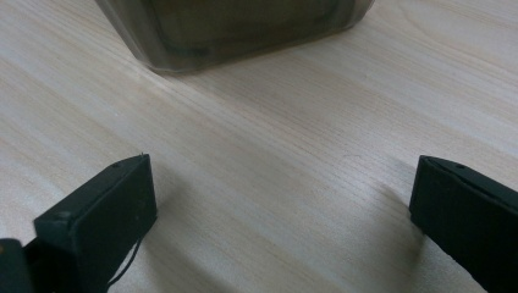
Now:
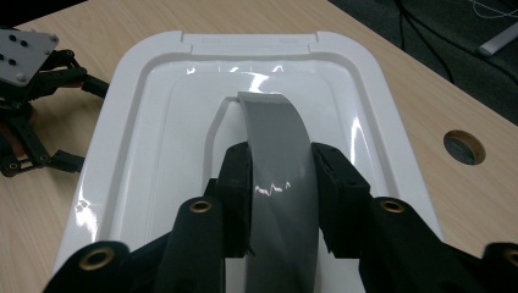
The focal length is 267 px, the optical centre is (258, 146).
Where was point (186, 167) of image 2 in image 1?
out of view
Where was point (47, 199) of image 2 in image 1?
out of view
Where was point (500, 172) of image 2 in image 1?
out of view
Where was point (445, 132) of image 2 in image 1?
out of view
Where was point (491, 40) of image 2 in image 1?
out of view
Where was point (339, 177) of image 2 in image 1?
on the gripper
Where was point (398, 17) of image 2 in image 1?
out of view
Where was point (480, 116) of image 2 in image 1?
out of view
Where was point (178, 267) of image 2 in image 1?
on the gripper
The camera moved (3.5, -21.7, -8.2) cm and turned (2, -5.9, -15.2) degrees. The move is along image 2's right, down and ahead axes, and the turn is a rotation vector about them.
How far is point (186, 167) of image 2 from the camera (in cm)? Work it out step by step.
Same point in image 1: out of view, so can't triangulate
Depth by eye ≈ 13.2 cm
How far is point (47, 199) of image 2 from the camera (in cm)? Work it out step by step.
Same point in image 1: out of view, so can't triangulate
Depth by eye ≈ 27.5 cm
